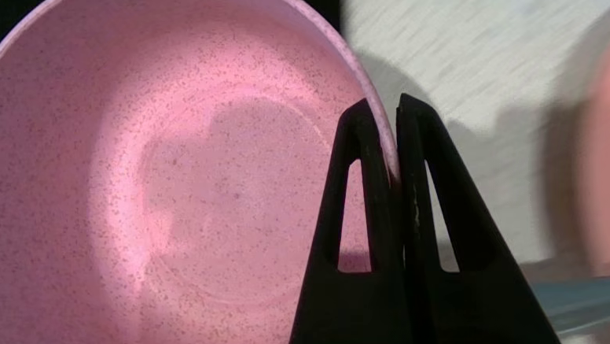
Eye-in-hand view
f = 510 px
(1) Would you say the pink bowl at <149, 185> lies more than 4 in from where the camera is?
Solution: Yes.
(2) For this image, is pixel <0, 173> less than 10 in away from the camera?
Solution: Yes.
(3) Quick one: depth of pixel <162, 39> (inches)? Number only.
Solution: 6.4
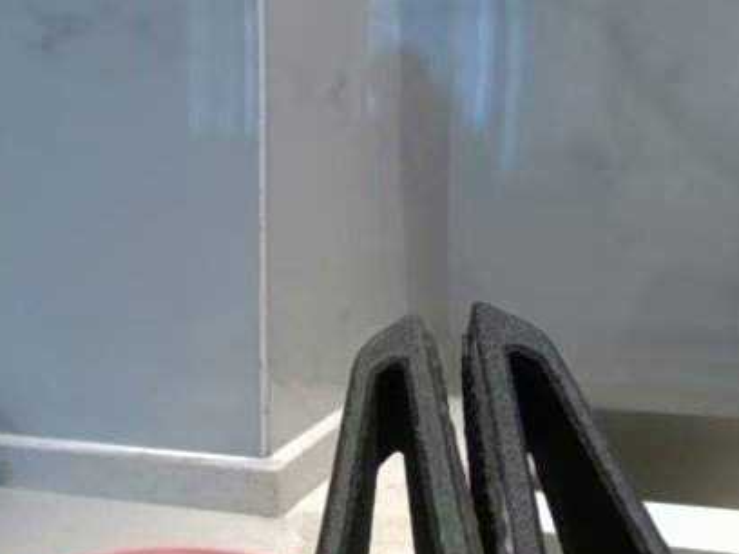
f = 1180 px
(4) Would you say pixel <89, 495> lies more than 19 in from where the camera is?
Solution: Yes.
(5) For this image, is pixel <134, 236> less than 20 in away from the camera?
Solution: No.
(6) Quick one: depth of pixel <194, 368> (inches)? Number only.
Solution: 38.5
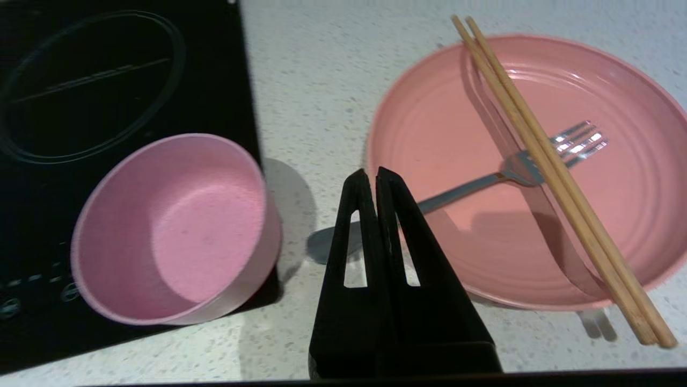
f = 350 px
(7) Would you say the matte pink bowl at <177, 226> lies more than 5.8 in from where the camera is?
Solution: Yes.
(8) For this image, is the silver fork at <579, 141> less than 7 in away from the camera?
Solution: No.
(9) Quick one: depth of the black hob at <107, 69> (inches)? Number only.
Solution: 13.4
